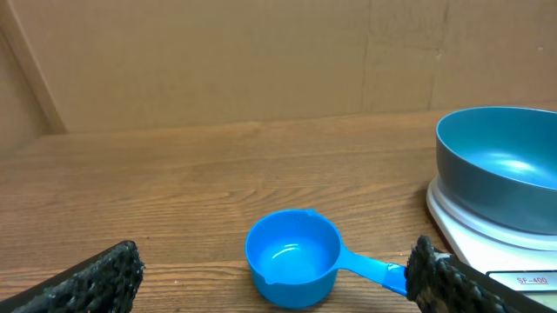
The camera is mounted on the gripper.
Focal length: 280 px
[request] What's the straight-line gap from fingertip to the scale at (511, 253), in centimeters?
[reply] 27.4 centimeters
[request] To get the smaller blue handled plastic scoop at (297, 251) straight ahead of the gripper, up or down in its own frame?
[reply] down
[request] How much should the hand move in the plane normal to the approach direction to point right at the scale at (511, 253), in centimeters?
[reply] 21.4 centimeters right and 12.1 centimeters down
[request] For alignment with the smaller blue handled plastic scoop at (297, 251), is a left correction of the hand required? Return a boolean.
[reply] false
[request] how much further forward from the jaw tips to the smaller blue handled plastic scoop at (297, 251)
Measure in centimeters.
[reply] 15.2 centimeters
